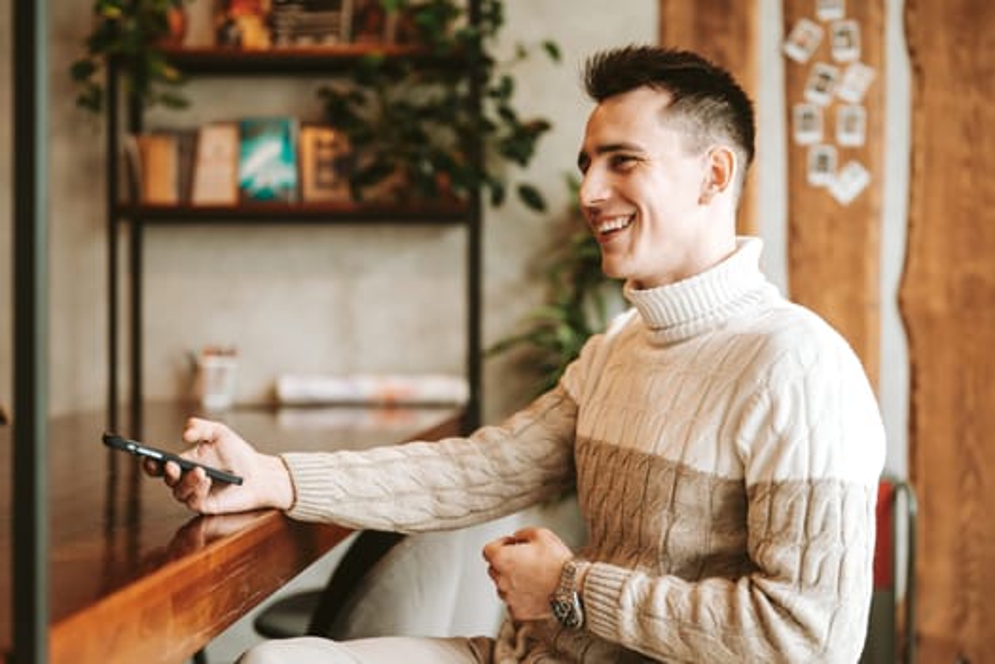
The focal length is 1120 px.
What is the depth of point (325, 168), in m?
3.490
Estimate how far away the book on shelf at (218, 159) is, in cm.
350.4
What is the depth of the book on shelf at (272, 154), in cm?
349.0
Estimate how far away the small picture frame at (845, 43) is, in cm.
349.4
